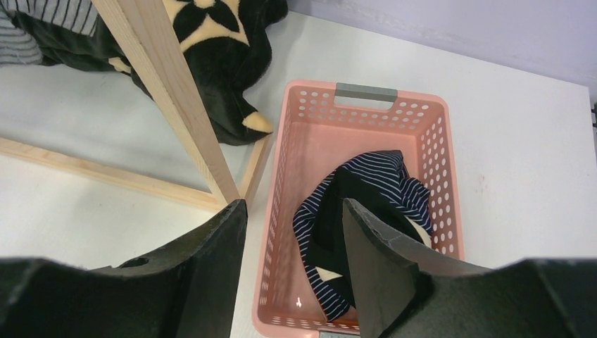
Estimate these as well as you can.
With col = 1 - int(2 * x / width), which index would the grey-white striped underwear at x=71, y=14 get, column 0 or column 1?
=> column 1
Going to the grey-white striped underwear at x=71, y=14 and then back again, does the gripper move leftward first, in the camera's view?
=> yes
